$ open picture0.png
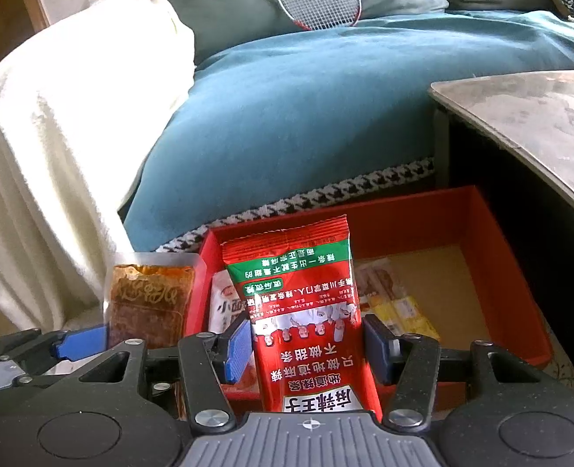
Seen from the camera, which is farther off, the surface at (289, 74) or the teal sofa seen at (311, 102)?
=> Of the surface at (289, 74) and the teal sofa seen at (311, 102), the one farther from the camera is the surface at (289, 74).
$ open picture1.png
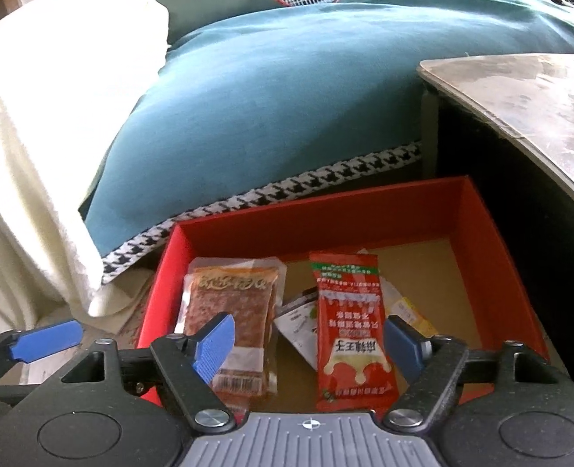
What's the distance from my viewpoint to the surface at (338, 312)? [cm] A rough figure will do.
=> The surface at (338, 312) sits 24cm from the camera.
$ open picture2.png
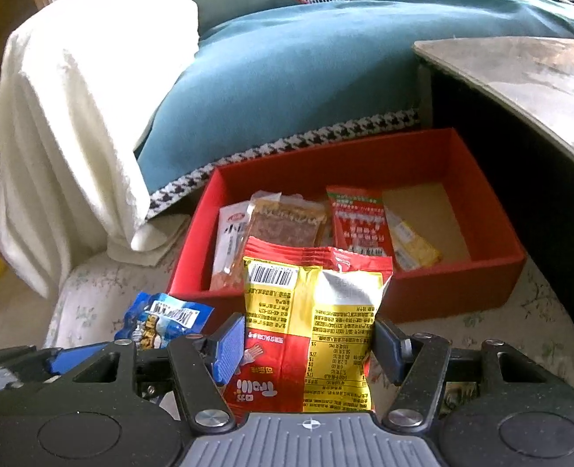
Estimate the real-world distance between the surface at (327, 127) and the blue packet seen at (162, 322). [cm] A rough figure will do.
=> Measured in 3D, the distance from the surface at (327, 127) to the blue packet seen at (162, 322) is 27cm.
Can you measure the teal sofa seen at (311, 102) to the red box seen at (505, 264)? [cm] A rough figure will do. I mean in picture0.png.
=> In the real scene, the teal sofa seen at (311, 102) and the red box seen at (505, 264) are separated by 24cm, point to point.
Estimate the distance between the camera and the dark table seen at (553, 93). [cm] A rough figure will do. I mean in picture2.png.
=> The range from the camera to the dark table seen at (553, 93) is 19cm.
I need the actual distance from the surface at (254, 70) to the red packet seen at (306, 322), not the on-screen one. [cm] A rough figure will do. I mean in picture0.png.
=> Measured in 3D, the distance from the surface at (254, 70) to the red packet seen at (306, 322) is 47cm.
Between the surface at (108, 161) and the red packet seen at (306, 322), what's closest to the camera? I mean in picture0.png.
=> The nearer to the camera, of the surface at (108, 161) and the red packet seen at (306, 322), is the red packet seen at (306, 322).
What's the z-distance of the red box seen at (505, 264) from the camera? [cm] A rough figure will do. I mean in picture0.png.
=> The camera's distance to the red box seen at (505, 264) comes out to 21cm.
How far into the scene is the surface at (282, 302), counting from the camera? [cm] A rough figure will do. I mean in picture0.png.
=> The surface at (282, 302) lies at roughly 13cm from the camera.
